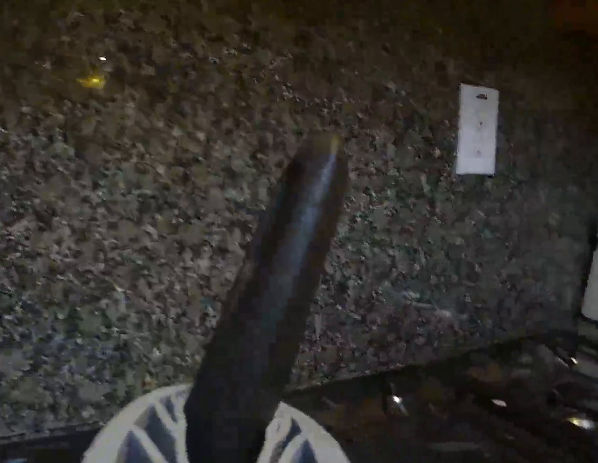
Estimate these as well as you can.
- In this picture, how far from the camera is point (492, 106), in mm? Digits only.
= 635
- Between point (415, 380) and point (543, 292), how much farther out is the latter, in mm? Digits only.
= 248
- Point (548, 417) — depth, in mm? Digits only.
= 442
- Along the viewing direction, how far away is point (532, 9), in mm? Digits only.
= 654
